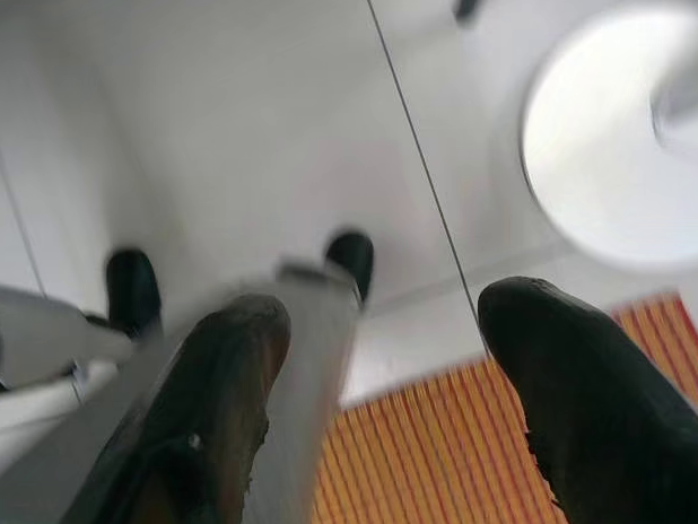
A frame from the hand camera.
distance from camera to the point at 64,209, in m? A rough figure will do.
0.64 metres

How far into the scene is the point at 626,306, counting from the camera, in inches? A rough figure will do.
23 inches

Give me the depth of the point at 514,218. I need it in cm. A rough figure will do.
59 centimetres

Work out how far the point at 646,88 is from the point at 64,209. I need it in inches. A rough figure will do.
31 inches

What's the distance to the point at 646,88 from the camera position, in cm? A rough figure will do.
56 centimetres

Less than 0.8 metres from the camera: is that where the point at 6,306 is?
yes

